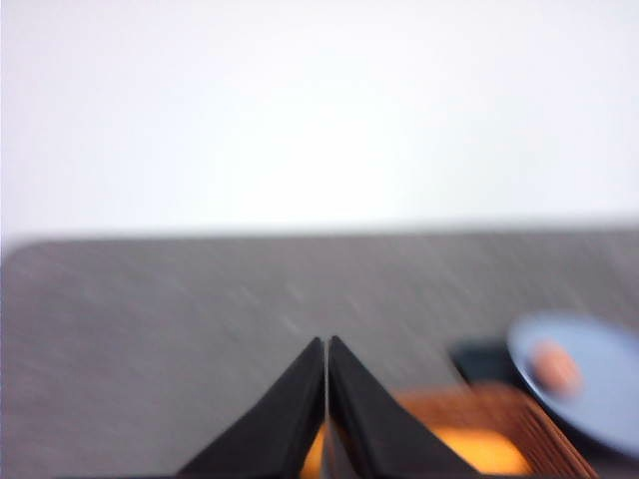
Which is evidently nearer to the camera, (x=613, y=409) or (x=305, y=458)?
(x=305, y=458)

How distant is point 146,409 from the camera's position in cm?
44.7

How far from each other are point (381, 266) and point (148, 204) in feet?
1.33

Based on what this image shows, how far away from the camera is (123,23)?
2.132 feet

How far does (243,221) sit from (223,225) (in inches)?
1.41

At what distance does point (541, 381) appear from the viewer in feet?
1.63

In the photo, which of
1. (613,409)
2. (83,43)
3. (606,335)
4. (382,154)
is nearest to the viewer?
(613,409)

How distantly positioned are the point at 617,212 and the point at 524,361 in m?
0.61

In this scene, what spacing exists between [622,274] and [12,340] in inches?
34.49

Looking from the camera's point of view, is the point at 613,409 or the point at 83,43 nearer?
the point at 613,409

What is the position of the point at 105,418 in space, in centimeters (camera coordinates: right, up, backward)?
(-21.6, -17.1, -43.4)

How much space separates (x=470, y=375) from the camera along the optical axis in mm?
513

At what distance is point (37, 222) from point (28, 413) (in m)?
0.41

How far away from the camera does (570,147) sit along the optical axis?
0.87m

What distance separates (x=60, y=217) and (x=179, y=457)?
515 mm

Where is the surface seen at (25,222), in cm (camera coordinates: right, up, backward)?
(-49.6, 2.7, -73.6)

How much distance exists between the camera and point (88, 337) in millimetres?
530

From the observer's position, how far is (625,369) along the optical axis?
1.759 ft

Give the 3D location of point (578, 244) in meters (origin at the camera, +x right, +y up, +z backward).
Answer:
(0.456, -0.011, -0.845)

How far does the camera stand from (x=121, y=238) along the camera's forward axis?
0.75m

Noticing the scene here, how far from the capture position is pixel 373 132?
79.7 centimetres

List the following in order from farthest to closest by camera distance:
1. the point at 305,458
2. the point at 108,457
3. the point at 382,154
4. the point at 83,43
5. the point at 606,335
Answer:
the point at 382,154, the point at 83,43, the point at 606,335, the point at 108,457, the point at 305,458
